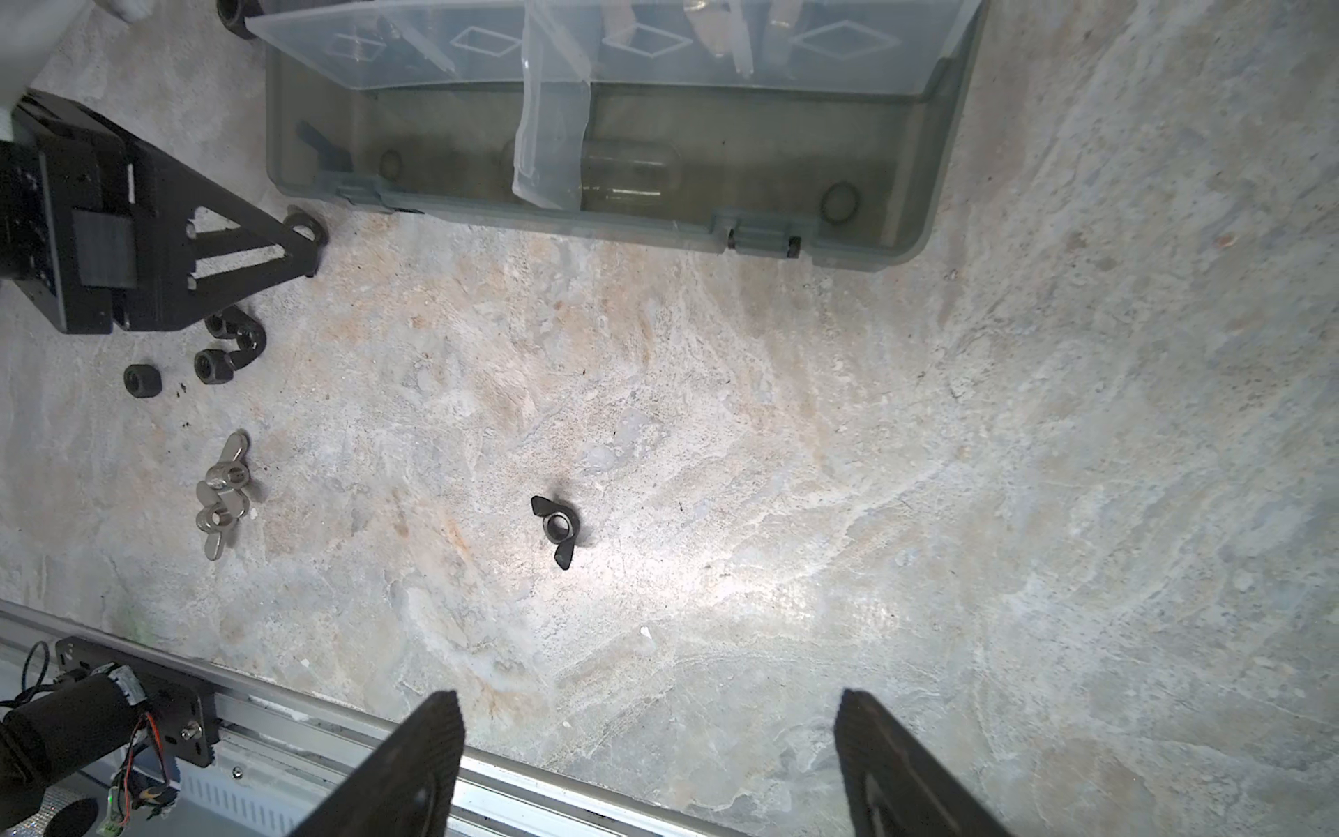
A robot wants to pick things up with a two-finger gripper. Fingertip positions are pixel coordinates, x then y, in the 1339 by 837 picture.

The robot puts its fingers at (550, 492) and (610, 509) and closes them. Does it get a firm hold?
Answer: No

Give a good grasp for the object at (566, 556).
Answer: [[554, 454], [557, 591]]

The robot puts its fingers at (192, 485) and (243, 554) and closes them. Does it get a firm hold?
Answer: Yes

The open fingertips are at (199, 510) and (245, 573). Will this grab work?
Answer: Yes

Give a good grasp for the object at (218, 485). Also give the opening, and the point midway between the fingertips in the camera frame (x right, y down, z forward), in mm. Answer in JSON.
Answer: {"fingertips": [[205, 465], [268, 502]], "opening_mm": 65, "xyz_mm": [-297, 21, 340]}

